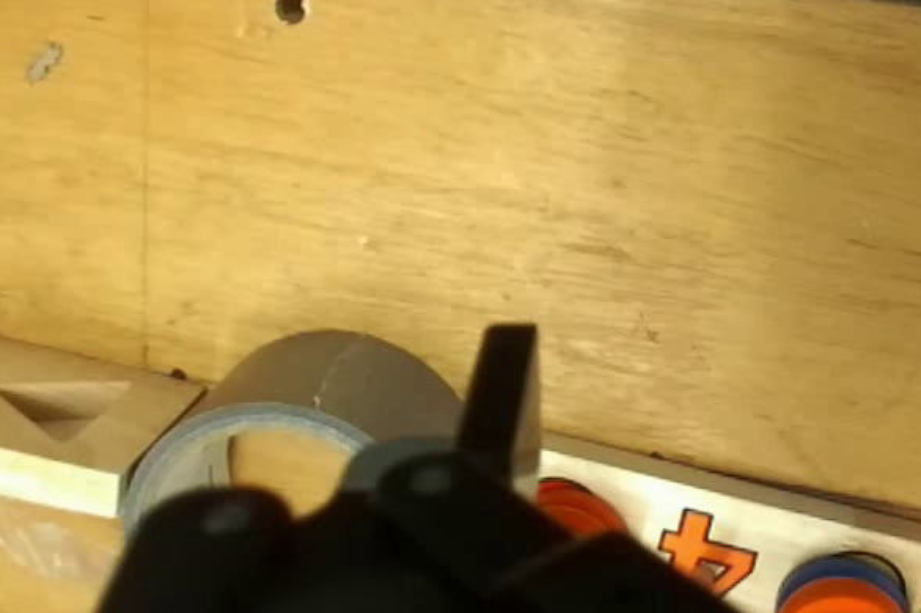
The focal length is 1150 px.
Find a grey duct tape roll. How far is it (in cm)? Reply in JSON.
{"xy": [337, 387], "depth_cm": 30.8}
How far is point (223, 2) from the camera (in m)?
0.314
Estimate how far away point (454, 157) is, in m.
0.321
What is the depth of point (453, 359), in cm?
33.9
